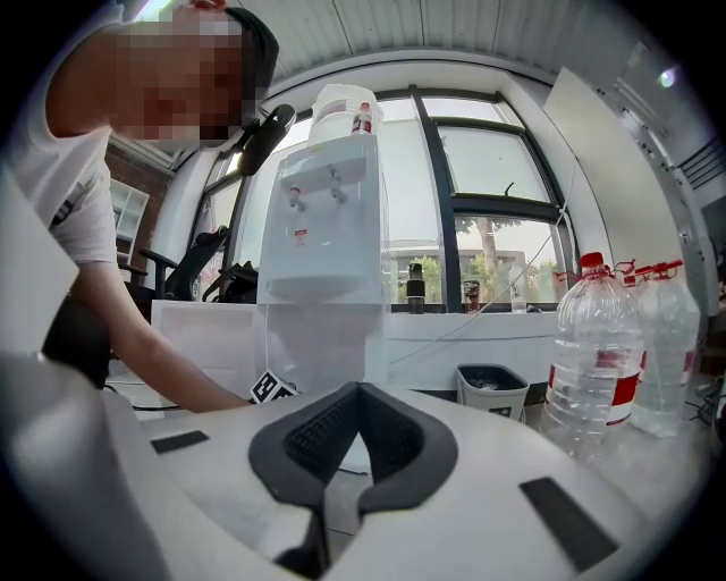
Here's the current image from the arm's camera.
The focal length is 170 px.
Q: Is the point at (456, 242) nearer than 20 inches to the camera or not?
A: Nope
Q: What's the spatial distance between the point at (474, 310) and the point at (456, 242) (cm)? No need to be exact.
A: Around 38 centimetres
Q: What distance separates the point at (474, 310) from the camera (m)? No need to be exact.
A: Around 0.75 metres
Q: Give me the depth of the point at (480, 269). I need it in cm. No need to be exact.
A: Around 88 centimetres
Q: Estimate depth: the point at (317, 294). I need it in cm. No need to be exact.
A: Around 33 centimetres
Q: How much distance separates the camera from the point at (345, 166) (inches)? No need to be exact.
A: Around 14 inches
